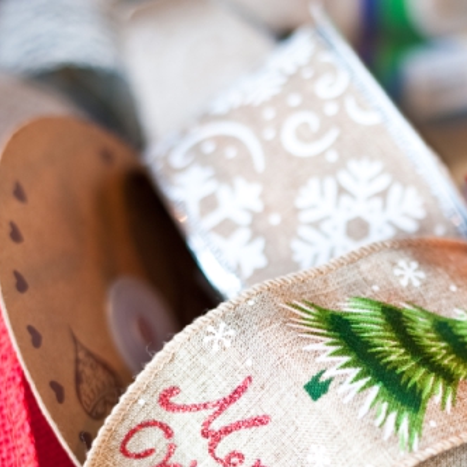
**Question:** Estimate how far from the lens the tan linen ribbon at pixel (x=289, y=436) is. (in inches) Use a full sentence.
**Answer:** In this image, the depth of the tan linen ribbon at pixel (x=289, y=436) is roughly 13.9 in.

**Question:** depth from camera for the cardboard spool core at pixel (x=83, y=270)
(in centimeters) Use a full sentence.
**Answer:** The depth of the cardboard spool core at pixel (x=83, y=270) is 41.5 cm.

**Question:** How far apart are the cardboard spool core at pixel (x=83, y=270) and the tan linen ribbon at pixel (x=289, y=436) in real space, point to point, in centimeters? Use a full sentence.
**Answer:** The Euclidean distance from the cardboard spool core at pixel (x=83, y=270) to the tan linen ribbon at pixel (x=289, y=436) measures 10.1 cm.

